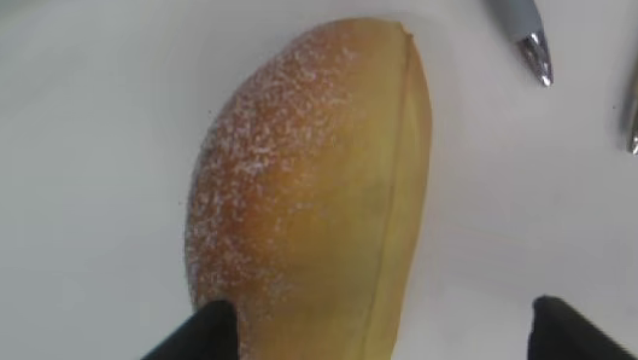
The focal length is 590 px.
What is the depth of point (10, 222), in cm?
21.7
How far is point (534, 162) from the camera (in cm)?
18.9
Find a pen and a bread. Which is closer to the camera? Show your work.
Pen: pixel (514, 11), depth ~ 17.1 cm
Bread: pixel (311, 174), depth ~ 13.8 cm
Comparison: 13.8 < 17.1
Closer to the camera: bread
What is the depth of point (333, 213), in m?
0.140
